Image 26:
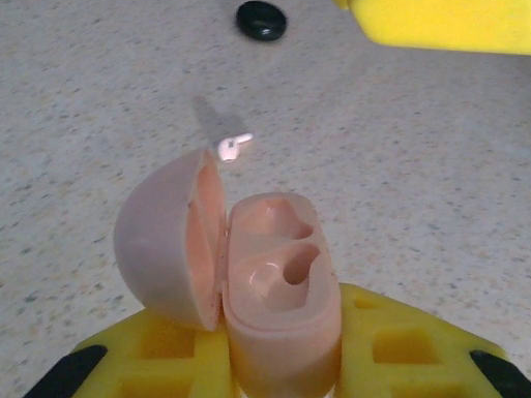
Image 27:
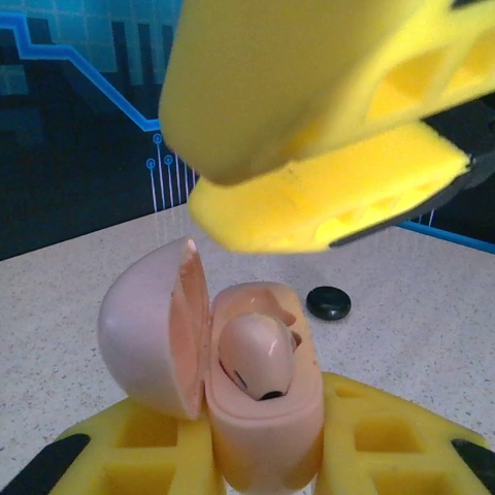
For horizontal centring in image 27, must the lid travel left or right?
Right
